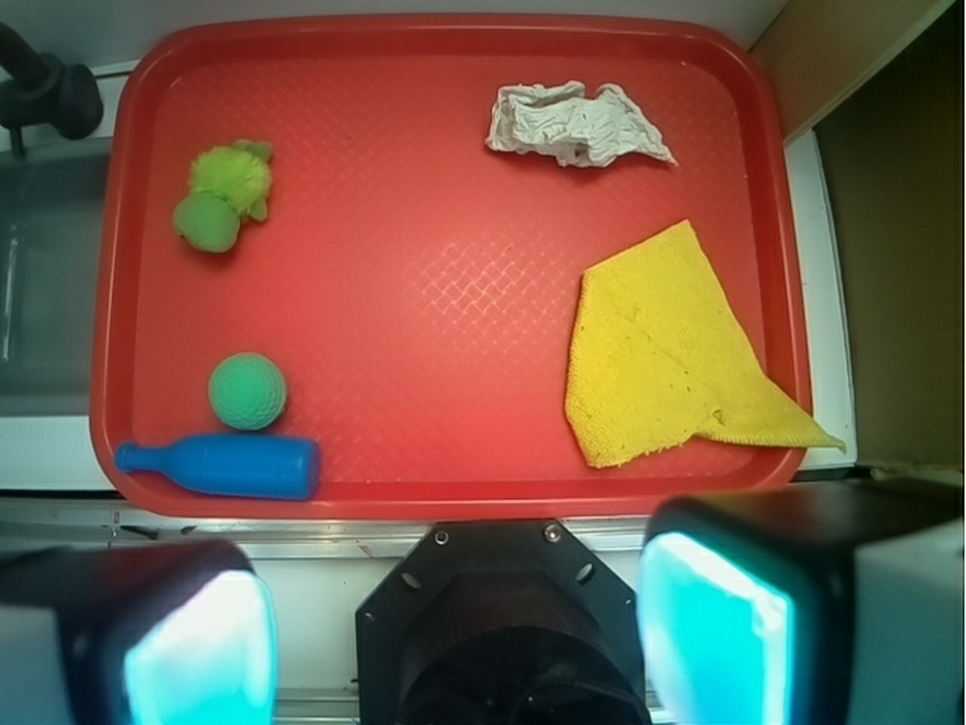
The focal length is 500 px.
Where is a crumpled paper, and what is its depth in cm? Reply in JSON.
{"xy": [574, 123], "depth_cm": 27.2}
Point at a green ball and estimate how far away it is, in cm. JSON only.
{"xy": [245, 391], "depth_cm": 24.9}
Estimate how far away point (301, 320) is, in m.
0.285
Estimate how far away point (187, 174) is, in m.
0.291
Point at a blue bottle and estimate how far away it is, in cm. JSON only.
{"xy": [227, 467], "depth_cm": 25.0}
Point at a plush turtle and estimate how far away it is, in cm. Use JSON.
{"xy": [221, 198], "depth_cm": 26.6}
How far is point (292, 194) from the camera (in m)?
0.291
